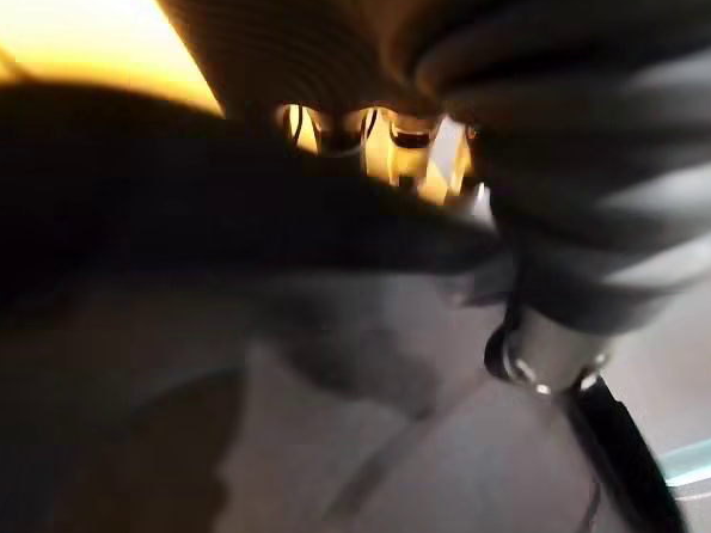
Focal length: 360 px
(1) From where this photo was taken, how far away is the spot at (84, 104)? No need to be exact.
Solution: around 9 cm
(2) Distance of the spot at (409, 445) from the lens? No need to be exact.
Solution: around 8 cm
(3) What's the range from the camera to the spot at (167, 233)? No need to be exact.
Solution: around 7 cm
